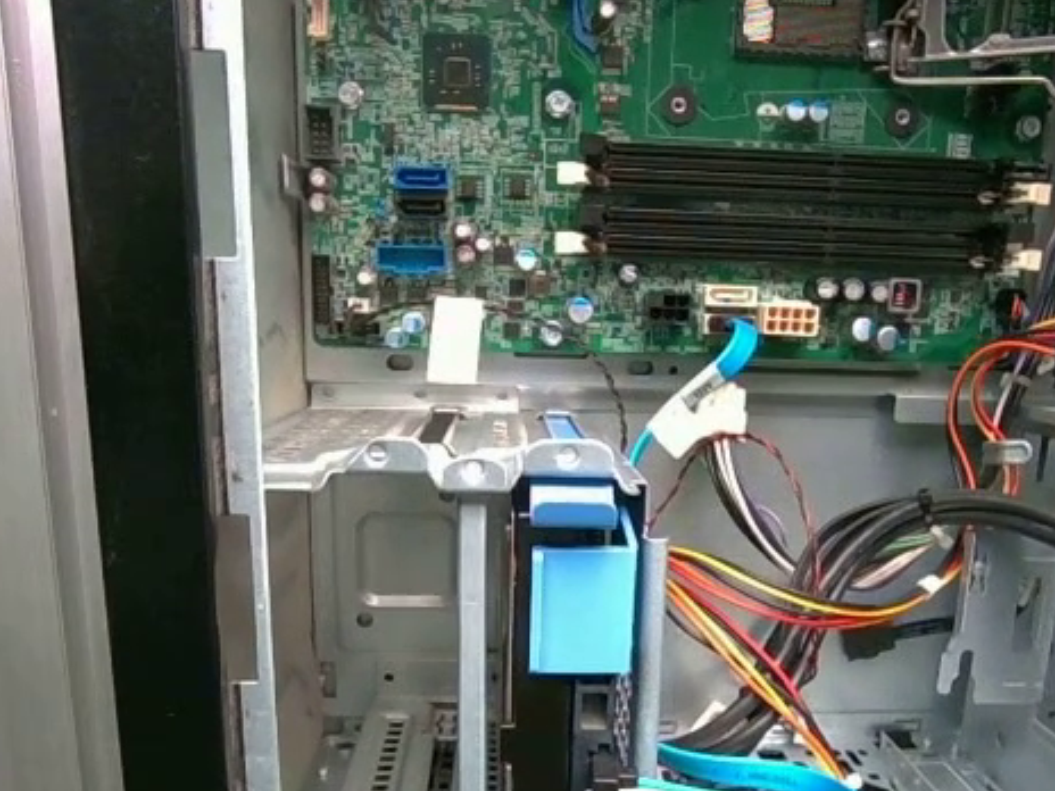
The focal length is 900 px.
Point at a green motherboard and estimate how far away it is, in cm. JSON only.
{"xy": [574, 151], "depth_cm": 29.0}
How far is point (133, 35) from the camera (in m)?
0.14
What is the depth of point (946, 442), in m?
0.34
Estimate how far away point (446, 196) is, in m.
0.29
